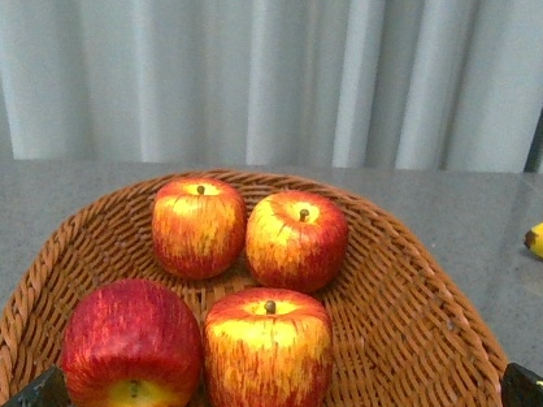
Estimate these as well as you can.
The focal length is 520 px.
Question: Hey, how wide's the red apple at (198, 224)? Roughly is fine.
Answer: around 65 mm

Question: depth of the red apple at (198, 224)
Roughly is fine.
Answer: around 355 mm

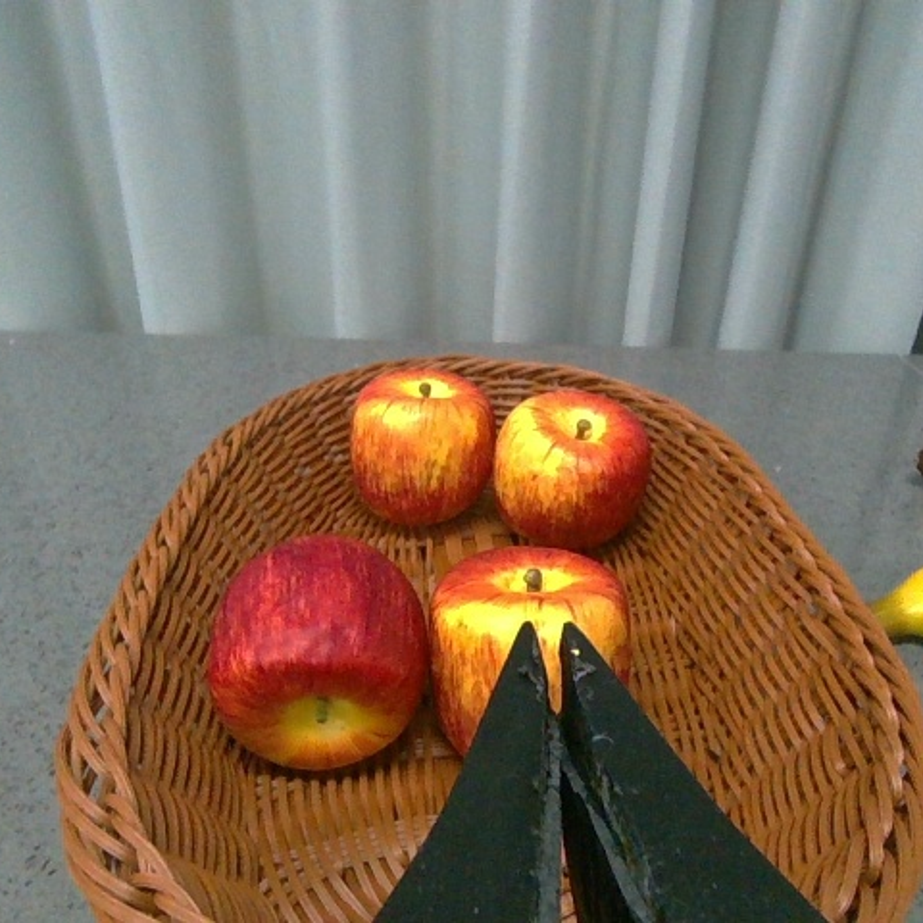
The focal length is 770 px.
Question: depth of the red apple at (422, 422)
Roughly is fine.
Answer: around 345 mm

